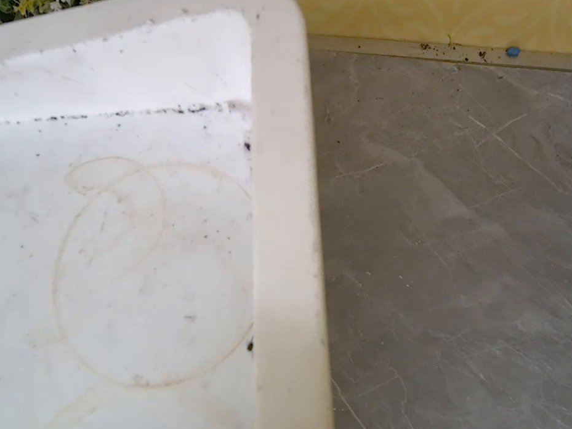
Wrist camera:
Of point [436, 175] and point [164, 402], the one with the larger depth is point [436, 175].
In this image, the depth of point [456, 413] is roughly 32.1 cm.
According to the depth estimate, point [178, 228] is 12.9 cm from the camera.
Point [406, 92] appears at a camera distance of 44.3 cm.
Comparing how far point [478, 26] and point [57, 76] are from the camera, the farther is point [478, 26].
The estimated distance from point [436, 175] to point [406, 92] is 9.6 cm.
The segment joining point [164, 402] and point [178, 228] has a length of 4.7 cm.
